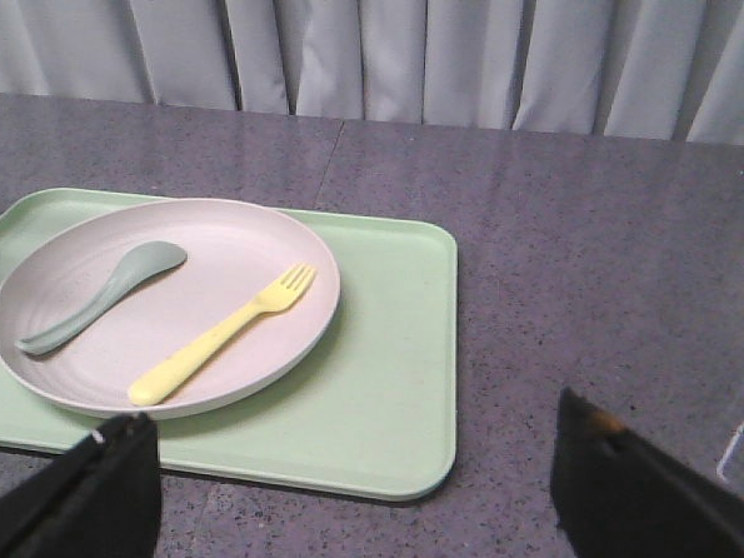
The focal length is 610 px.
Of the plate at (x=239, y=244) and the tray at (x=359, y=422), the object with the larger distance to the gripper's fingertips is the plate.
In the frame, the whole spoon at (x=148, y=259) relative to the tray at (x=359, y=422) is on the left.
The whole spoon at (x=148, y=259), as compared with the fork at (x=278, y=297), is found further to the left in the image.
